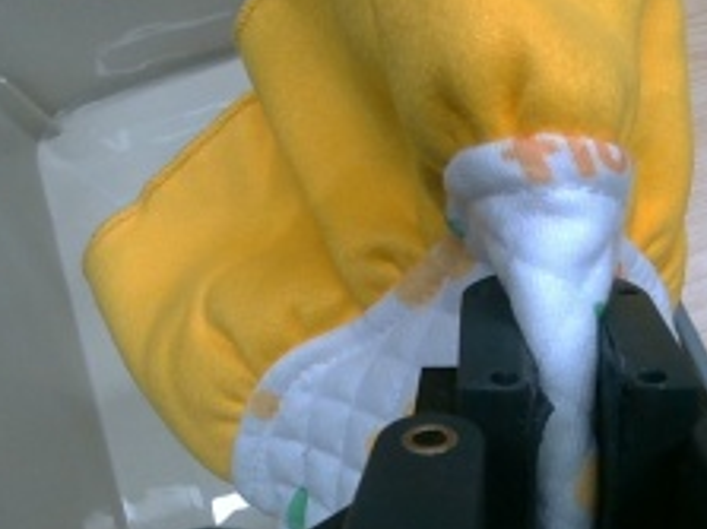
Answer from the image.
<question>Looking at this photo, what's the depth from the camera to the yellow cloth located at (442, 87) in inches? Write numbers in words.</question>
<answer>four inches</answer>
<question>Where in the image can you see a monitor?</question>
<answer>not found</answer>
